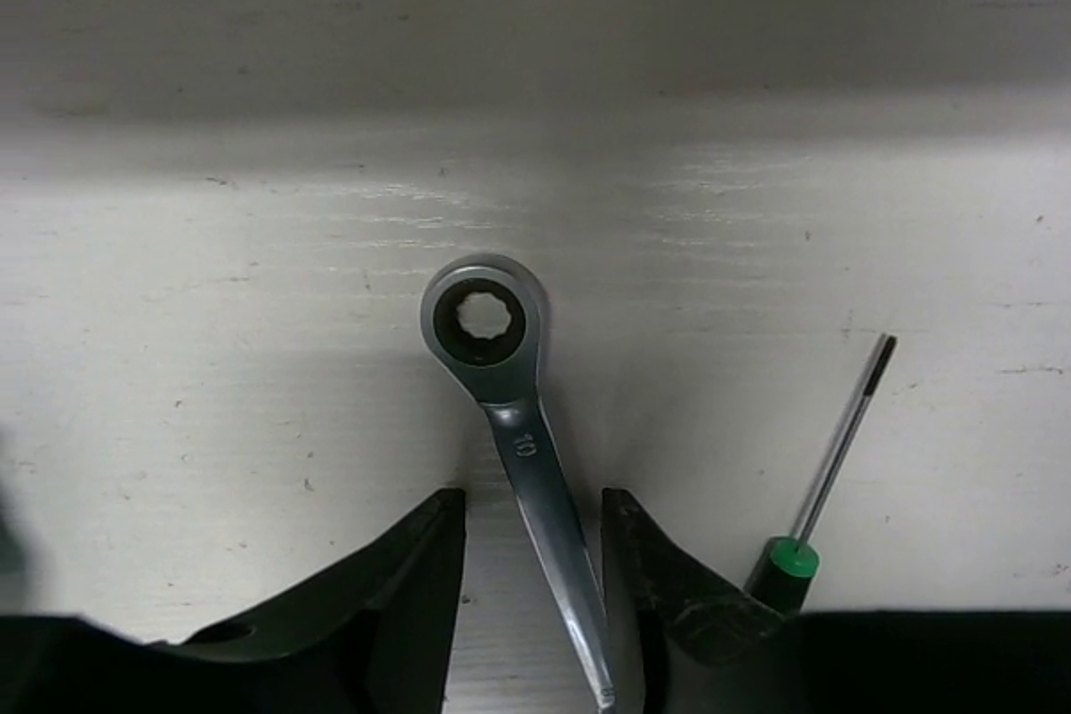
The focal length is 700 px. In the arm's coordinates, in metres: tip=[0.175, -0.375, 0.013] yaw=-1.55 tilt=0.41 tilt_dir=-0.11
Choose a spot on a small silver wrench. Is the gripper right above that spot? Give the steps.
Small silver wrench: at (530, 456)
Spot straight below the gripper: (531, 494)
Error right in the picture ≈ 0.000 m
Error up in the picture ≈ 0.012 m
Picture right, in the arm's axes = (cos(yaw), sin(yaw)) = (cos(-1.55), sin(-1.55)) = (0.021, -1.000)
Picture up, in the arm's axes = (-sin(yaw), cos(yaw)) = (1.000, 0.021)
Move = error right × picture right + error up × picture up = 0.000 × (0.021, -1.000) + 0.012 × (1.000, 0.021) = (0.012, 0.000) m
Target = tip + move = (0.175, -0.375) + (0.012, 0.000) = (0.187, -0.375) m
Distance to move = √(0.012² + 0.000²) = 0.012 m
Lined up (within 0.02 m)? 0.012 < 0.02, so yes
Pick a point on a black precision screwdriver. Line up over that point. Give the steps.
Black precision screwdriver: at (825, 469)
Spot straight below the gripper: (531, 494)
Error right in the picture ≈ 0.061 m
Error up in the picture ≈ 0.007 m
Picture right, in the arm's axes = (cos(yaw), sin(yaw)) = (cos(-1.55), sin(-1.55)) = (0.021, -1.000)
Picture up, in the arm's axes = (-sin(yaw), cos(yaw)) = (1.000, 0.021)
Move = error right × picture right + error up × picture up = 0.061 × (0.021, -1.000) + 0.007 × (1.000, 0.021) = (0.008, -0.061) m
Target = tip + move = (0.175, -0.375) + (0.008, -0.061) = (0.183, -0.436) m
Distance to move = √(0.008² + (-0.061)²) = 0.062 m
Lined up to begin with (within 0.02 m)? 0.062 ≥ 0.02, so no
